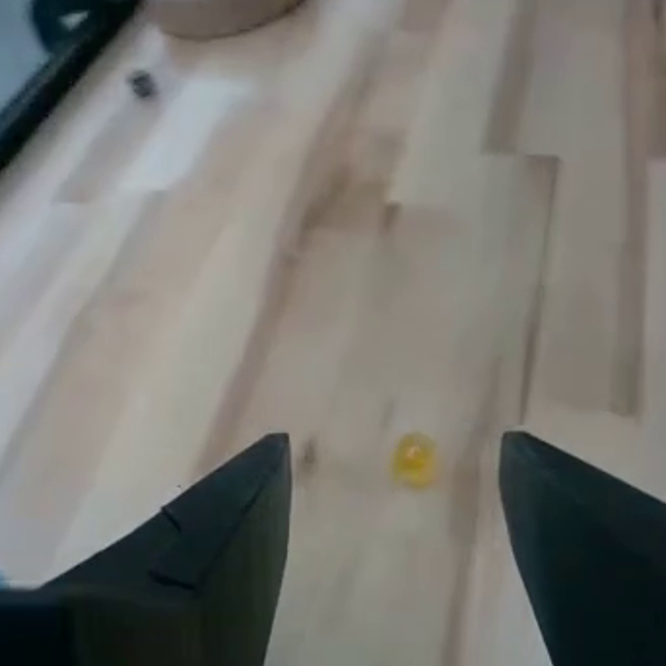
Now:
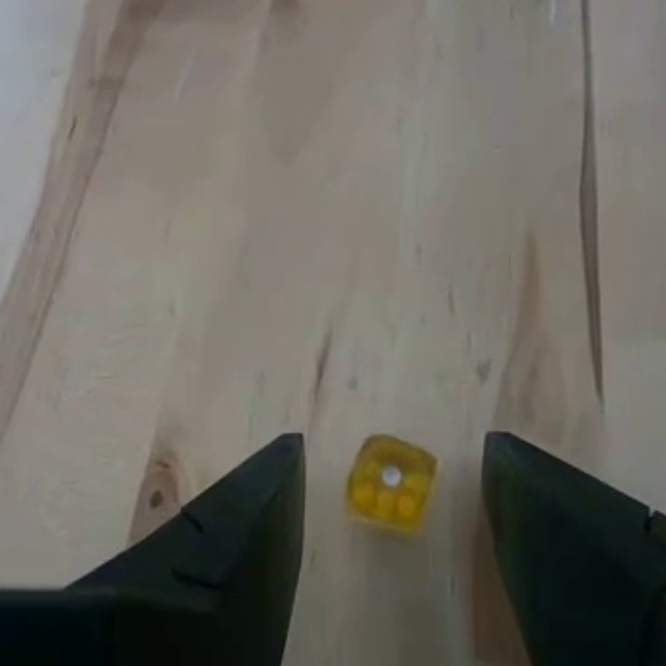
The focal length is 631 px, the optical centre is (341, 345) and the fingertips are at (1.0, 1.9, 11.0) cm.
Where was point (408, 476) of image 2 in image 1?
[420, 450]
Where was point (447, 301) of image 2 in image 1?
[454, 381]
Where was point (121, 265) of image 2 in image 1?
[294, 356]
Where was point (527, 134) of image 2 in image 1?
[505, 300]
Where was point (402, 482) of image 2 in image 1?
[417, 454]
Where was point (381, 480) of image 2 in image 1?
[408, 453]
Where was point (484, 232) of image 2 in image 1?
[476, 349]
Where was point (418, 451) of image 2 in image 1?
[427, 443]
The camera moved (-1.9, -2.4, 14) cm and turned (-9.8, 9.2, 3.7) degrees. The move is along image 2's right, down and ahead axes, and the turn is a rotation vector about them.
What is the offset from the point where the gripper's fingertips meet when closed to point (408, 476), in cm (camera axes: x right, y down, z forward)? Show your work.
In image 1: (420, 450)
Lens distortion: small
Without the rotation = (420, 450) rotated by (9.8, -9.2, -3.7) degrees = (321, 339)
Parallax in y = 339 - 476 = -137 px
Pixels from centre = 339 - 345 = -6 px
Depth = (focal length * move down - pixels from centre * move ahead) / parallax = (631 * (-2.4) - (-6) * 14) / (-137) = (-1514.4 - (-84)) / (-137) = -1430.4 / (-137) = 10.4 cm
Right of the camera = (x - centre x) * depth / focal length = (408 - 341) * 10.4 / 631 = 1.1 cm
Down from the camera = (y - centre y) * depth / focal length = (476 - 345) * 10.4 / 631 = 2.2 cm
Offset = (right, down, depth) - fingertips = (1.1, 2.2, 10.4) - (1.0, 1.9, 11.0) = (0.1, 0.3, -0.6) cm
Is that point where the fingertips would close? yes
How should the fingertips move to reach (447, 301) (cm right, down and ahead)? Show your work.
In image 1: (454, 381)
Lens distortion: small
Without the rotation = (454, 381) rotated by (9.8, -9.2, -3.7) degrees = (350, 269)
Parallax in x = 350 - 447 = -97 px
Pixels from centre = 350 - 341 = 9 px
Depth = (focal length * move right - pixels from centre * move ahead) / parallax = (631 * (-1.9) - 9 * 14) / (-97) = (-1198.9 - 126) / (-97) = -1324.9 / (-97) = 13.7 cm
Right of the camera = (x - centre x) * depth / focal length = (447 - 341) * 13.7 / 631 = 2.3 cm
Down from the camera = (y - centre y) * depth / focal length = (301 - 345) * 13.7 / 631 = -1.0 cm
Offset = (right, down, depth) - fingertips = (2.3, -1.0, 13.7) - (1.0, 1.9, 11.0) = (1.3, -2.9, 2.7) cm
Is that point where the fingertips would close? no
